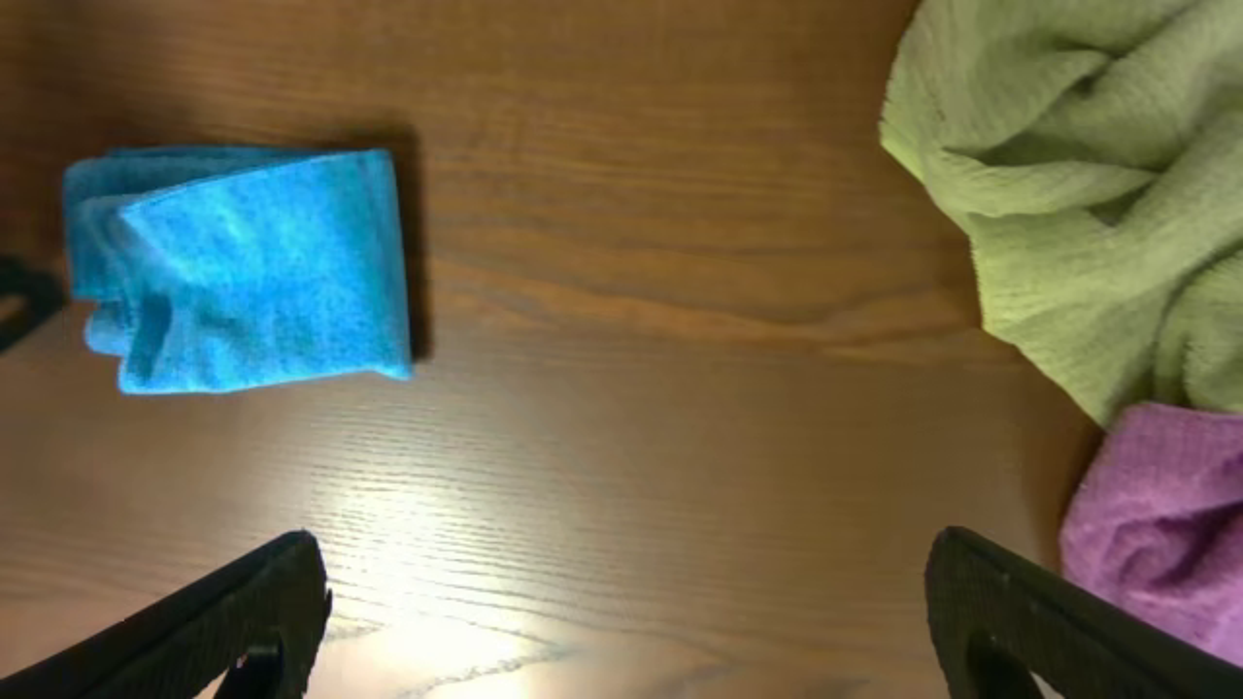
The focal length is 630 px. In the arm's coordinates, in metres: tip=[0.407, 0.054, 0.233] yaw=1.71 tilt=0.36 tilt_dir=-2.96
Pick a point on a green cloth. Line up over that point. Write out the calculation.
Green cloth: pixel (1063, 115)
Spot straight below the gripper: (624, 380)
Gap right in the picture ≈ 0.201 m
Gap up in the picture ≈ 0.130 m
Picture right, in the arm's axes = (cos(yaw), sin(yaw)) = (cos(1.71), sin(1.71)) = (-0.139, 0.990)
Picture up, in the arm's axes = (-sin(yaw), cos(yaw)) = (-0.990, -0.139)
Move = gap right · picture right + gap up · picture up = 0.201 · (-0.139, 0.990) + 0.130 · (-0.990, -0.139) = (-0.157, 0.181) m
Goal = tip + move = (0.407, 0.054) + (-0.157, 0.181) = (0.250, 0.235) m
Length of the move = √((-0.157)² + 0.181²) = 0.240 m
Lined up to begin with (within 0.02 m)? 0.240 ≥ 0.02, so no
